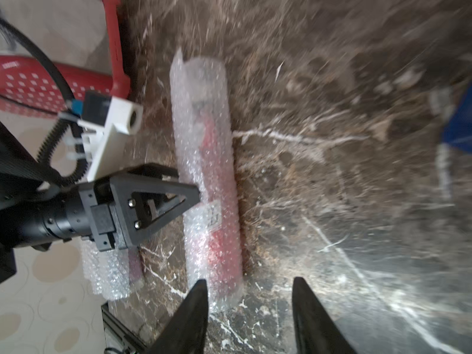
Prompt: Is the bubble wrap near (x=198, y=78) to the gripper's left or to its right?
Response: Left

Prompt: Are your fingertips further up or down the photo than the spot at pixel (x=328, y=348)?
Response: Up

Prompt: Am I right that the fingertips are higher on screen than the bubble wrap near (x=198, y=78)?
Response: No

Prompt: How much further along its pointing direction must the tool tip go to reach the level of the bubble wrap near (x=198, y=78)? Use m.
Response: 0.164 metres

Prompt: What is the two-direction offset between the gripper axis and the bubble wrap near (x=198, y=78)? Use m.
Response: 0.055 metres left / 0.081 metres up

